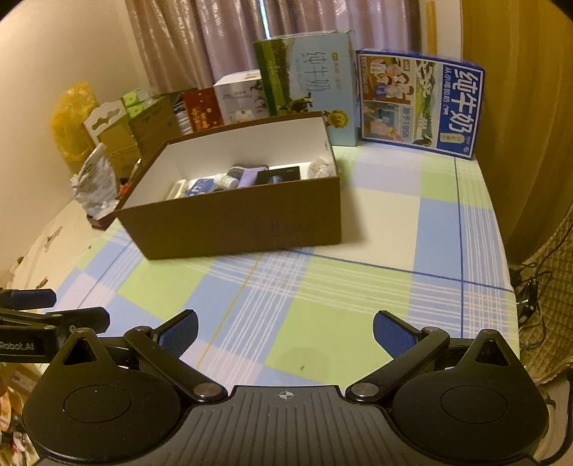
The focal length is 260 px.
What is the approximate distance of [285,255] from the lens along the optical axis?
0.404 metres

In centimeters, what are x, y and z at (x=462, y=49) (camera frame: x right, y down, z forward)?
(40.9, -46.0, 38.9)

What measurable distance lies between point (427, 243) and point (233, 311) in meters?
0.302

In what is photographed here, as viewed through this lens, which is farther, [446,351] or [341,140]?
[341,140]

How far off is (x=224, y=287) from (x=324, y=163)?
281 mm

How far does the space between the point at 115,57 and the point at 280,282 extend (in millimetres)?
2040

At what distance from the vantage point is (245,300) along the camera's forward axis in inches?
14.07

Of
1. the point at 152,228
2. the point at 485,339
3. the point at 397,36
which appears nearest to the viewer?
the point at 485,339

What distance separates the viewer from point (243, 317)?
0.340m

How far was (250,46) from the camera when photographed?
1201 mm

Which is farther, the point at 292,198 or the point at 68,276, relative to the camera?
the point at 68,276

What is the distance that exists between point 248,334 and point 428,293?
0.782 ft

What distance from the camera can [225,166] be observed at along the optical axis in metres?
0.576

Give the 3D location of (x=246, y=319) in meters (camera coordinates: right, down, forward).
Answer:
(-0.052, 0.093, 0.337)

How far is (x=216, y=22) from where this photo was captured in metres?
1.112

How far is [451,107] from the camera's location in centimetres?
43.9

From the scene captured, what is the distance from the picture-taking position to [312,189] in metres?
0.327

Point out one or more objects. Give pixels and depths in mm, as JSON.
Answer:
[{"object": "brown cardboard box", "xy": [233, 222], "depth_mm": 373}]
